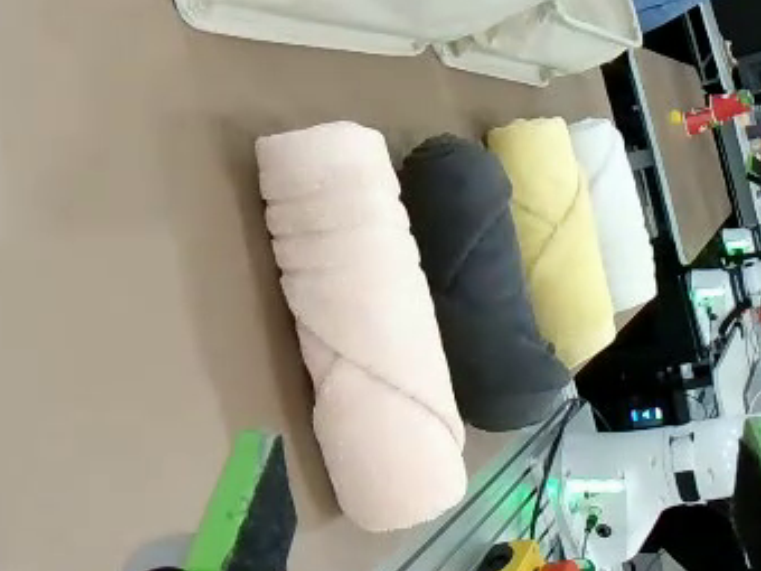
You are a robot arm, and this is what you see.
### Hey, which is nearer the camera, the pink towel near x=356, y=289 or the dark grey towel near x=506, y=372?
The pink towel.

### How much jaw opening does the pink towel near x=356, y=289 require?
~7.1 cm.

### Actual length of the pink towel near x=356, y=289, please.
~20.9 cm.

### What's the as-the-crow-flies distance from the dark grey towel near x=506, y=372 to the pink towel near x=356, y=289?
~17.2 cm.

